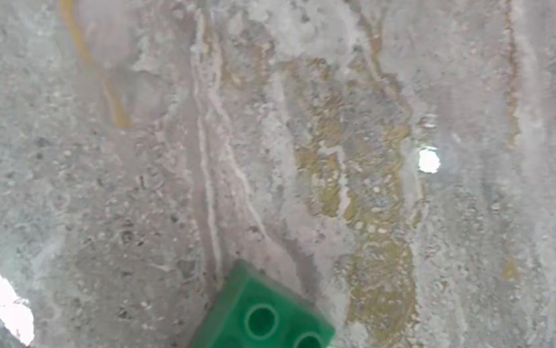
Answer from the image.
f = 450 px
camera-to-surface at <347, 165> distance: 14.9 cm.
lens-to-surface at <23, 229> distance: 12.6 cm.
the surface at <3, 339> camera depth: 12.7 cm.
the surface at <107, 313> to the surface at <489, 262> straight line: 13.4 cm.
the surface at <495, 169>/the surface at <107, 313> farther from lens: The surface at <495, 169>.
